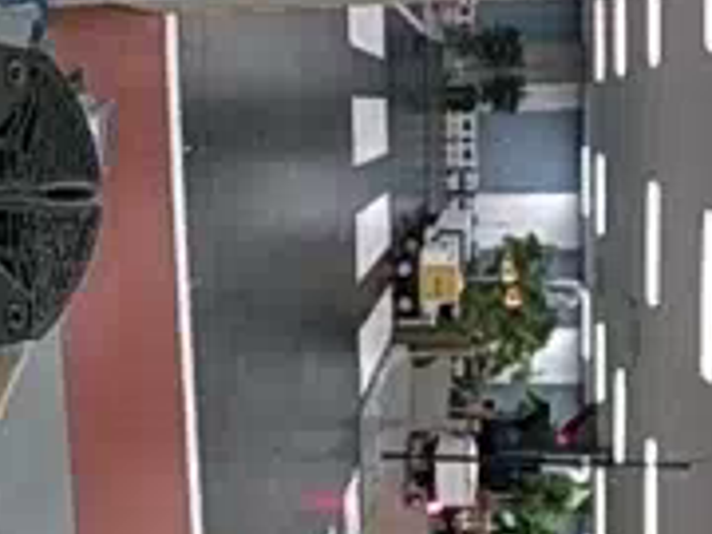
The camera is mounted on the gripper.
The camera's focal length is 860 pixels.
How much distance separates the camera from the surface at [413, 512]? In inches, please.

That's 370.3 inches.

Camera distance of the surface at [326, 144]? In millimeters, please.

5687 millimeters from the camera.

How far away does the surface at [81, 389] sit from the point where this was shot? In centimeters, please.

The camera is 245.2 centimeters from the surface at [81, 389].

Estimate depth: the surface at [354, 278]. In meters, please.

Close to 6.616 meters.

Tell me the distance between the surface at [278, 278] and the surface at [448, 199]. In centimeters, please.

It's about 741.3 centimeters.

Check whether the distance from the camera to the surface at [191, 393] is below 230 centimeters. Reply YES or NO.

NO.

